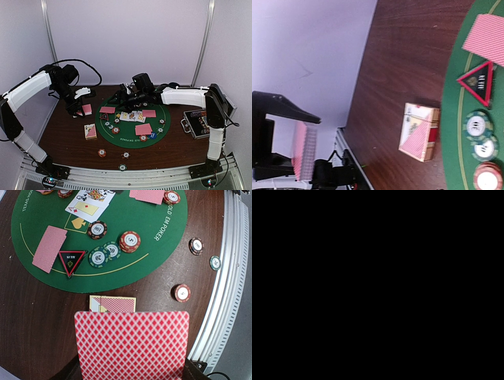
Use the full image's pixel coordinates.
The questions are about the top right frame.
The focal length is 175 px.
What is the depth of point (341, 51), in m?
0.558
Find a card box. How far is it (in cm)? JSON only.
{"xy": [420, 132], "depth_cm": 28.1}
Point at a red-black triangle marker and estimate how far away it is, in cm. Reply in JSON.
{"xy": [476, 80], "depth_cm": 20.1}
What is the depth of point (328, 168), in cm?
47.3
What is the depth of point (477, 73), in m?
0.200
